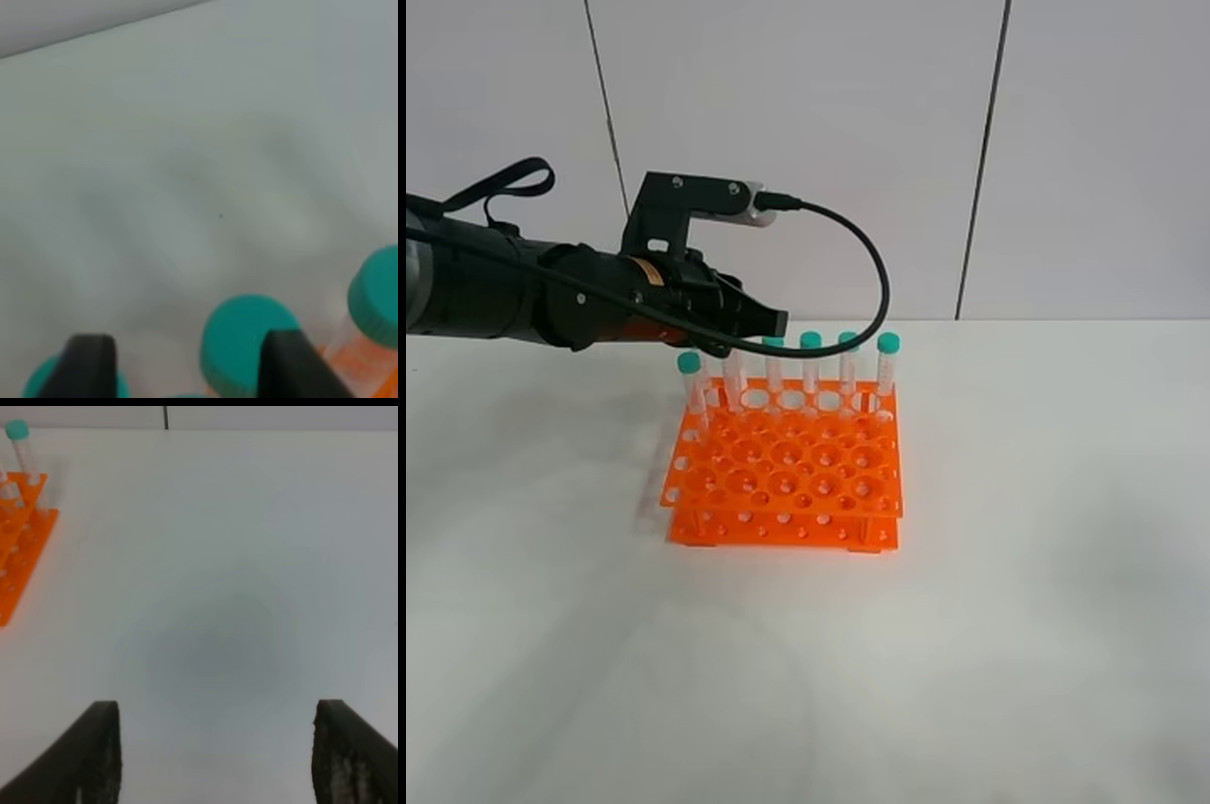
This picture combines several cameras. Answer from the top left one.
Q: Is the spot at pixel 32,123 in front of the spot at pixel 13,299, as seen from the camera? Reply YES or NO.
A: NO
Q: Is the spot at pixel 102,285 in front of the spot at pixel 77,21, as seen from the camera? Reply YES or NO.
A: YES
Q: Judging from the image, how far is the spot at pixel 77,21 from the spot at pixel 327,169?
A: Approximately 0.15 m
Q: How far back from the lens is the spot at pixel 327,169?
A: Approximately 0.38 m
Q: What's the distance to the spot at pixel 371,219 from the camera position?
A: Approximately 0.36 m
